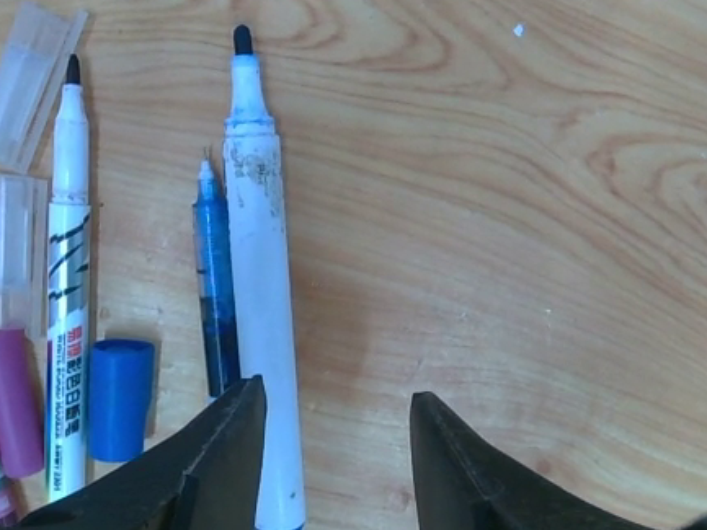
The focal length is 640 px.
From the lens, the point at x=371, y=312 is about 18.2 cm away.
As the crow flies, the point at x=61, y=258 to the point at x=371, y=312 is 8.4 cm.
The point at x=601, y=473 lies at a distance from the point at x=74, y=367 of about 16.0 cm.
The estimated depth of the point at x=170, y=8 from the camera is 16.7 cm.
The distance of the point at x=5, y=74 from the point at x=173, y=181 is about 4.7 cm.
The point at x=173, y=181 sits 17.2 cm from the camera.
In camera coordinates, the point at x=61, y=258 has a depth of 16.1 cm.
